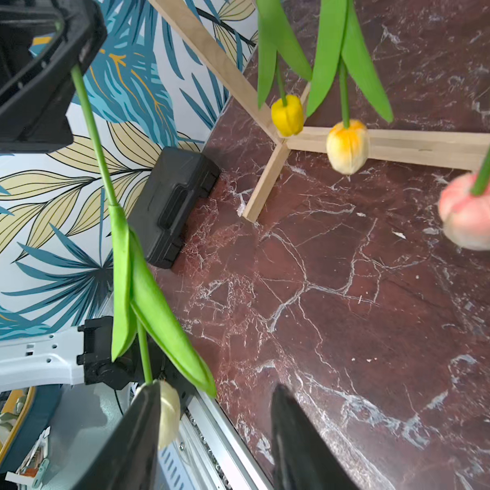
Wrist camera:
Question: Relative to the yellow flower at [347, 140], which way is the pink flower at [481, 220] in the photo: right or left?
Answer: right

Question: For the pink flower at [481, 220] to reach the yellow flower at [347, 140], which vertical direction in the image does it need to move?
Answer: up

